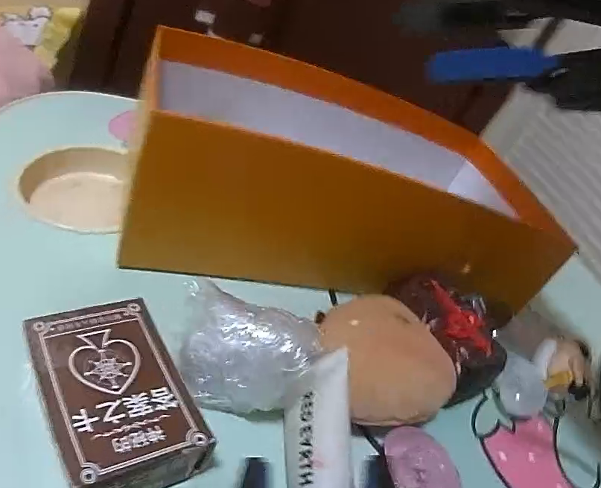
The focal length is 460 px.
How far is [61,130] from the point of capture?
24.2 cm

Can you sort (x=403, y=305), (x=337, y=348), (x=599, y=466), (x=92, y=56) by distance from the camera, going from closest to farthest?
(x=337, y=348) < (x=403, y=305) < (x=599, y=466) < (x=92, y=56)

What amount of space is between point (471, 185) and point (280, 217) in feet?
0.66

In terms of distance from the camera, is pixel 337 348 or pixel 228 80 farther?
pixel 228 80

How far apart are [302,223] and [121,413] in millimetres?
103

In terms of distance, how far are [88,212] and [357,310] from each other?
0.469 ft

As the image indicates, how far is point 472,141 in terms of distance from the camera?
0.32 meters

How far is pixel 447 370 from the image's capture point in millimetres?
161

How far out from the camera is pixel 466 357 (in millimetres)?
172

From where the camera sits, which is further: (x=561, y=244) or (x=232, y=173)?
(x=561, y=244)

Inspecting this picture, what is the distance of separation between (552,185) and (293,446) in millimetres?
819

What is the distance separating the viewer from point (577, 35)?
0.74m

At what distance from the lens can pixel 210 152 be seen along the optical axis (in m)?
0.15

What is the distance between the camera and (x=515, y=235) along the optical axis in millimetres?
212

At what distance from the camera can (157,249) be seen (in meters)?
0.17

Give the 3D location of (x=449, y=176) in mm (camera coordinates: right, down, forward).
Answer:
(111, -55, 335)

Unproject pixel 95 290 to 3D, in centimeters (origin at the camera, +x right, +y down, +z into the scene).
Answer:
(-7.6, 1.4, 15.8)

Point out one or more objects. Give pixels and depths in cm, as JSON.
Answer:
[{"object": "pink packet", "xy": [421, 465], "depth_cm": 13.6}, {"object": "tan plush", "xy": [391, 360], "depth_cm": 14.8}, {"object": "white tube", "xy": [320, 442], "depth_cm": 12.1}, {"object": "brown card box", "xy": [115, 406], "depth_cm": 10.0}, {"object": "orange box", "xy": [316, 204], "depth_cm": 17.4}]
